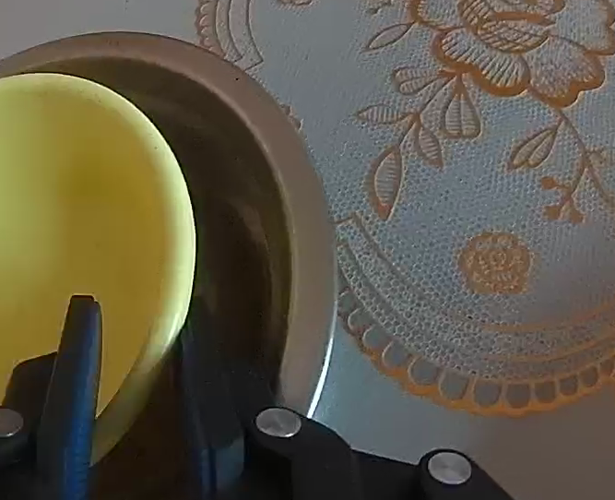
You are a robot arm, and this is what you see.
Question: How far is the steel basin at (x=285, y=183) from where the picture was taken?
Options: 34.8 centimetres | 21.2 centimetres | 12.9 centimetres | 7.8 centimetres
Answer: 12.9 centimetres

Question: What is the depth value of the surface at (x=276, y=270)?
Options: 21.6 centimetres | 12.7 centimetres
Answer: 12.7 centimetres

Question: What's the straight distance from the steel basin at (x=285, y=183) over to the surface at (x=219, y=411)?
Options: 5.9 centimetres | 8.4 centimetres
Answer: 5.9 centimetres

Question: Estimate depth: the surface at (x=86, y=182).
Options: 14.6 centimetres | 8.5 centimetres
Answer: 14.6 centimetres

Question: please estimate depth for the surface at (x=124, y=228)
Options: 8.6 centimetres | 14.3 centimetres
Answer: 14.3 centimetres

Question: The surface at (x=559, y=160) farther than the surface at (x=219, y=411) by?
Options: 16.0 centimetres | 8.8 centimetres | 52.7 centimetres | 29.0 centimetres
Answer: 8.8 centimetres

